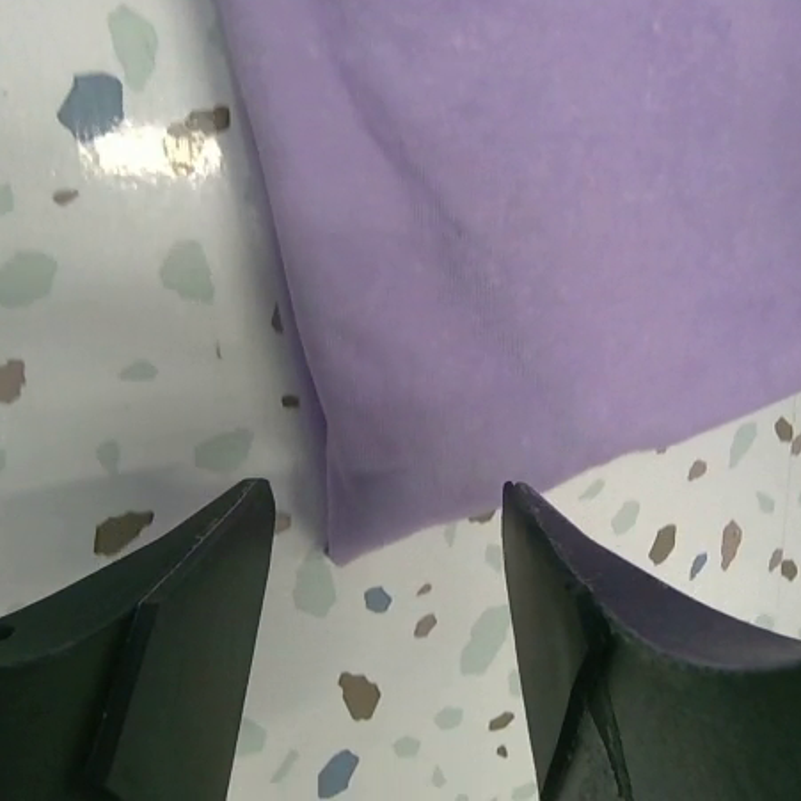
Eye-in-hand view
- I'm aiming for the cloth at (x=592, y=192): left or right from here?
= right
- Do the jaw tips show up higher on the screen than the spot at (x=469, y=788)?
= yes
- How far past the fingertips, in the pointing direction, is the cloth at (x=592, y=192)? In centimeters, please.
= 10.3
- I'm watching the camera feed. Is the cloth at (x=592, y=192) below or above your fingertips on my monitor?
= above
